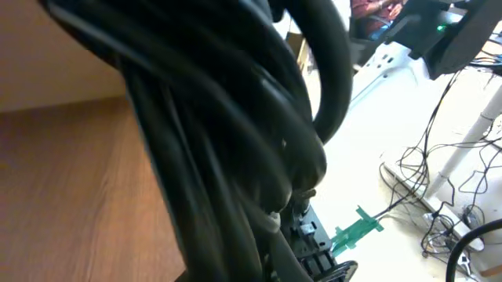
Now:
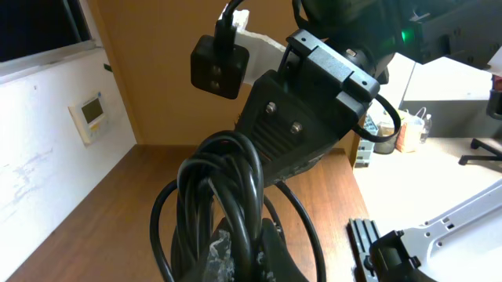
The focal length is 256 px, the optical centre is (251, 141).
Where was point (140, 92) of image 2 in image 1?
out of view
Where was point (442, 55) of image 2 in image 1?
moved
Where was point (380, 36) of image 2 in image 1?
moved
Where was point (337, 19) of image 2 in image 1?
moved
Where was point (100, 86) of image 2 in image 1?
out of view
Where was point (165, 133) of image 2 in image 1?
[12, 94]
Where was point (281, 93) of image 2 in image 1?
moved
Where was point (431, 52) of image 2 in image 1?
moved
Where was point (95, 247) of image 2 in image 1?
out of view
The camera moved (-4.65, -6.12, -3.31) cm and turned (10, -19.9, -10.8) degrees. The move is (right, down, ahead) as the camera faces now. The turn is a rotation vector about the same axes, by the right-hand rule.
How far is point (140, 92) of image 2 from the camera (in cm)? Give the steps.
In image 1: out of view, so can't triangulate
Depth by eye ≈ 91.5 cm
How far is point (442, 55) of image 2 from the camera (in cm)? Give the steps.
In image 1: it moved, so can't triangulate
Depth by eye ≈ 19.0 cm
